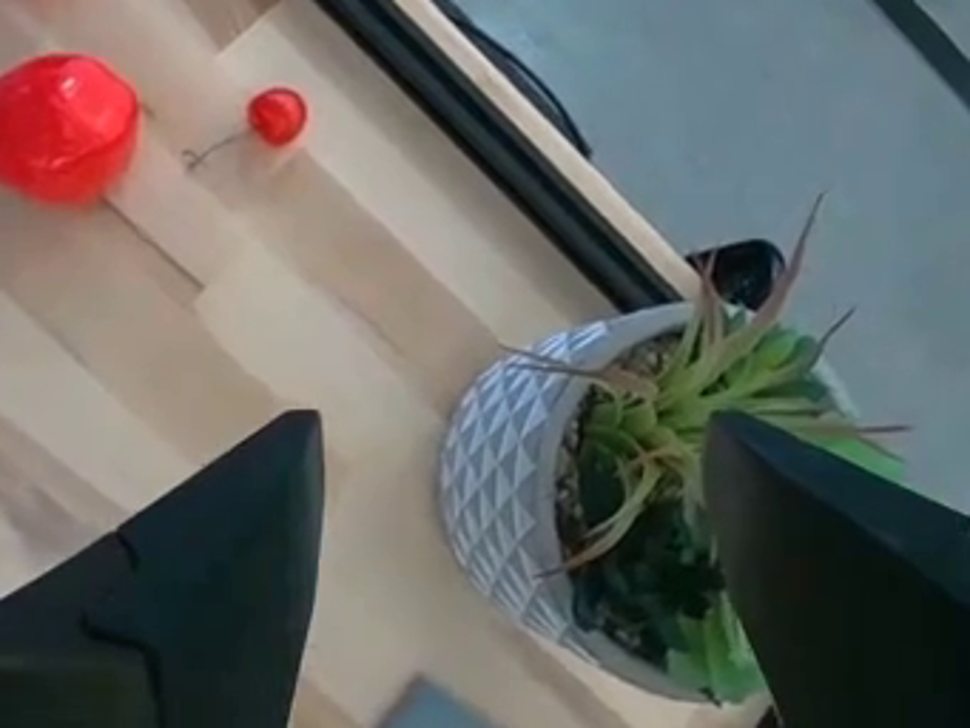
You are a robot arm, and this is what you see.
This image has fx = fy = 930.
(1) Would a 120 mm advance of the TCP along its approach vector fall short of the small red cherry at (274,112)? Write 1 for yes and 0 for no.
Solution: 1
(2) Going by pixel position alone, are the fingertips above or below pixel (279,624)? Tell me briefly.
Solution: The fingertips appear above pixel (279,624) in the image.
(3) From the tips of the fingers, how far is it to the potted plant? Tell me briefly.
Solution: 192 mm in a straight line.
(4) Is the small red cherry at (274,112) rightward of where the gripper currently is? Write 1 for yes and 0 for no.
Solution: 0
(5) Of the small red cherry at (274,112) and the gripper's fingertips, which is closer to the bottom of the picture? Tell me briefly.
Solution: The gripper's fingertips are nearer the bottom of the picture than the small red cherry at (274,112).
